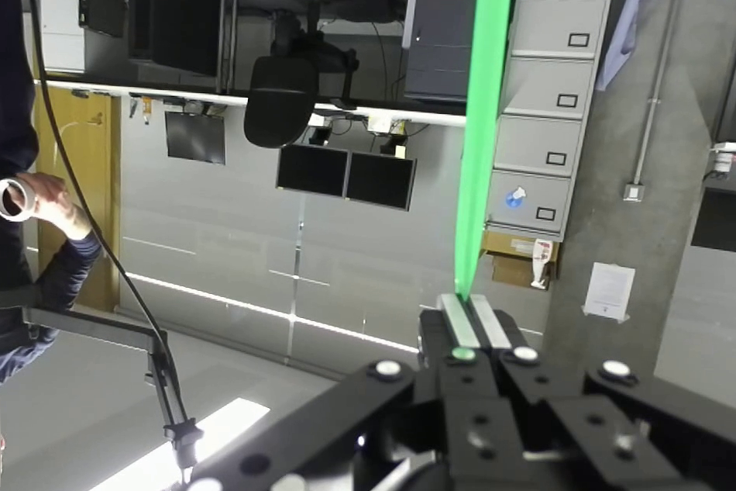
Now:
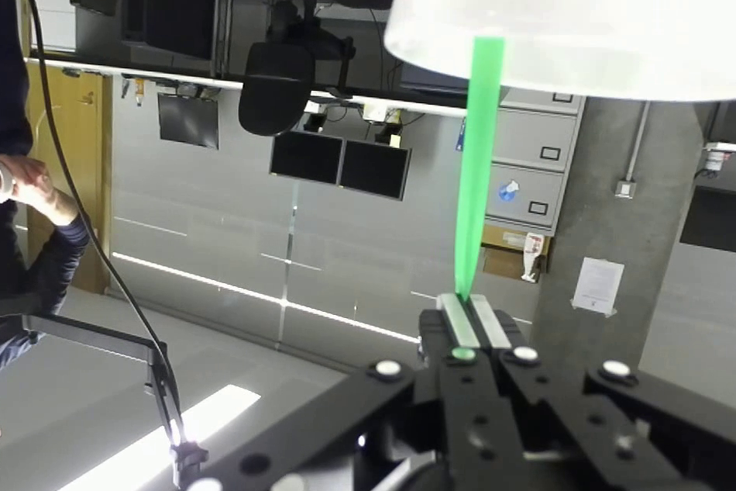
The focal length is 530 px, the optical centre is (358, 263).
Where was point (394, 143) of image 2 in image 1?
[400, 154]
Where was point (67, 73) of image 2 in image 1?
[76, 94]
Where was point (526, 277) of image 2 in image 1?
[535, 284]
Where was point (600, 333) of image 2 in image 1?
[613, 340]
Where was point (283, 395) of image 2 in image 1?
[289, 404]
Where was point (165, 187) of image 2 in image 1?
[173, 204]
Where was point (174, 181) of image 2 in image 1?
[182, 198]
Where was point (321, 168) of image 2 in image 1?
[327, 181]
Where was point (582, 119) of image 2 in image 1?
[587, 124]
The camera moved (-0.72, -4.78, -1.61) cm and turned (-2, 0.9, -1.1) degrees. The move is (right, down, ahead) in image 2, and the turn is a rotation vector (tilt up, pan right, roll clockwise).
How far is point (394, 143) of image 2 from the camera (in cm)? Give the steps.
In image 1: (400, 154)
Lens distortion: small
Without the rotation = (400, 154) rotated by (2, -0.9, 1.1) degrees = (394, 135)
Disparity in y = 135 - 143 = -8 px, too small to triangulate
Depth by eye ≈ 353.0 cm
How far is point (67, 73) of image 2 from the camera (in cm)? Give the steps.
In image 1: (76, 94)
Lens distortion: small
Without the rotation = (76, 94) rotated by (2, -0.9, 1.1) degrees = (65, 66)
Disparity in y = 66 - 73 = -7 px, too small to triangulate
Depth by eye ≈ 421.3 cm
